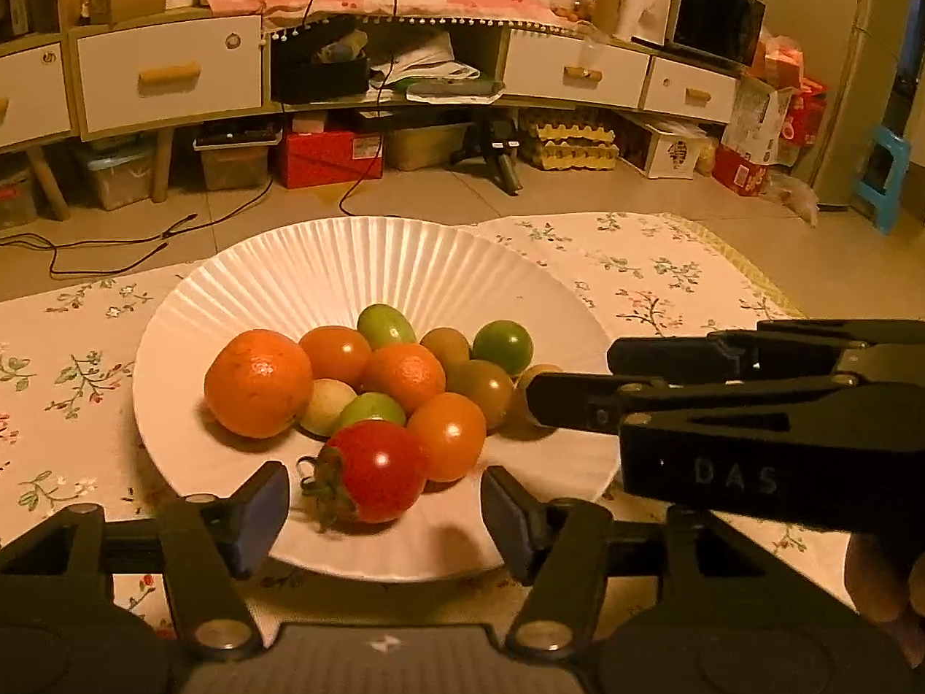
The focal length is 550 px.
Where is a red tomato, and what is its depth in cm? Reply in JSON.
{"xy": [370, 469], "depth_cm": 16.4}
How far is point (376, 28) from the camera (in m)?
1.017
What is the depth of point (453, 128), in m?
1.229
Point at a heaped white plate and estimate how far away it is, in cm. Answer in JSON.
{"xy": [297, 278], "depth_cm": 28.0}
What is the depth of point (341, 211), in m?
1.094
